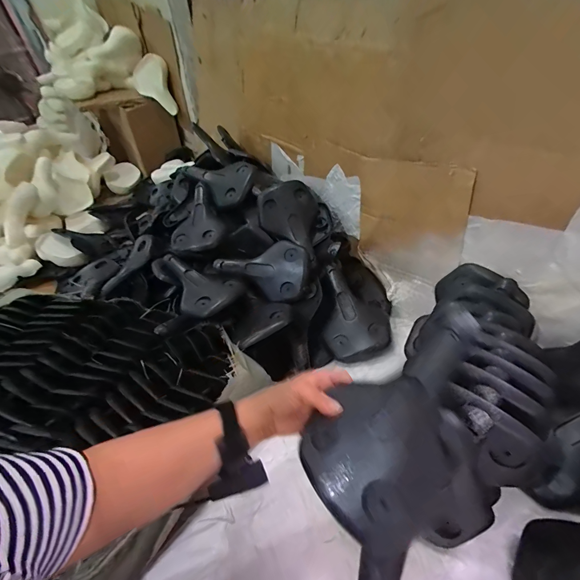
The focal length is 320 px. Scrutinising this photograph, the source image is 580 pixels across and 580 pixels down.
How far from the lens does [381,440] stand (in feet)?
1.128

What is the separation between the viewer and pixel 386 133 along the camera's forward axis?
2.495ft

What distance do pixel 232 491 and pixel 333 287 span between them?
21.03 inches

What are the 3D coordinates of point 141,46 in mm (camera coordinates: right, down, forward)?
(-770, -1262, 1646)

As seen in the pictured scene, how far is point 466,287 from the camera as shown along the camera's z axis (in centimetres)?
65.8

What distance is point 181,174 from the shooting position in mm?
1081

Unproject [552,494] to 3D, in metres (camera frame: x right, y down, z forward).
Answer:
(0.414, 0.323, 0.499)

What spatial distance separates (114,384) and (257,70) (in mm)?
1288

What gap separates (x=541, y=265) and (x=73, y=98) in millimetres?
2300

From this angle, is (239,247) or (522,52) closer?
(522,52)

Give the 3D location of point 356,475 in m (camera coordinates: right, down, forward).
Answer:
(0.072, 0.199, 0.341)

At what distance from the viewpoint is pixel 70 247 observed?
1.316 metres

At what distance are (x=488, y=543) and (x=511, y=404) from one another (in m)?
0.257

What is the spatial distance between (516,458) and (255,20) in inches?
53.33

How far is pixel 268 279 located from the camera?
825mm

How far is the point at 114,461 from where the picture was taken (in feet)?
1.092

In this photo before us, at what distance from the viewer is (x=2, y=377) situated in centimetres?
75.1

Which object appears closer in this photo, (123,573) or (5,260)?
(123,573)

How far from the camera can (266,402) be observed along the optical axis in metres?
0.403

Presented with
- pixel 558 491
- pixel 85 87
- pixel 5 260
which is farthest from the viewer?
pixel 85 87

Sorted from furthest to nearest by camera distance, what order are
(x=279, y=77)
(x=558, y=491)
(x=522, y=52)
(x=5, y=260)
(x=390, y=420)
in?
(x=5, y=260), (x=279, y=77), (x=558, y=491), (x=522, y=52), (x=390, y=420)

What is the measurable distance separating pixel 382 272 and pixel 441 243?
18.2 centimetres

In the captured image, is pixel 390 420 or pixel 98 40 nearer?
pixel 390 420
